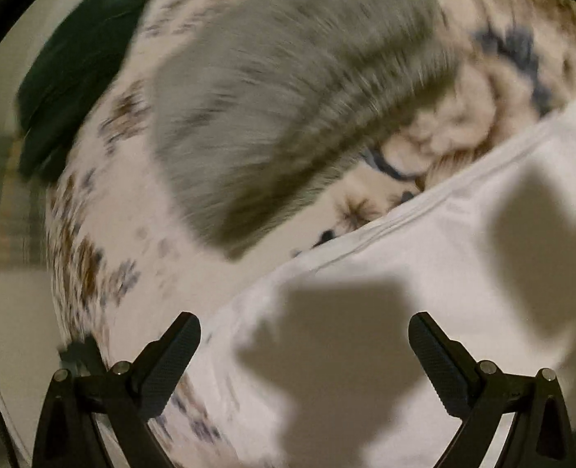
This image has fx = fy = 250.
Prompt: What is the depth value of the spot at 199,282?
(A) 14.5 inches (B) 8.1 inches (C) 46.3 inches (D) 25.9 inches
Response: B

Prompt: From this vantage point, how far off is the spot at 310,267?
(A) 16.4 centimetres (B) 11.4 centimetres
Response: A

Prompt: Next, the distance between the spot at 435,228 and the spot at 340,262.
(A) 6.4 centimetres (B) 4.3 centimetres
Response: A

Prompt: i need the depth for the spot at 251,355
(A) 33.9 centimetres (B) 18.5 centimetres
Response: B

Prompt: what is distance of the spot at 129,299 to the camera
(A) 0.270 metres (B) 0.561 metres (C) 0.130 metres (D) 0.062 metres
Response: A

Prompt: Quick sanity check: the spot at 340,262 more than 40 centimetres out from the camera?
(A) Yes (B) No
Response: B

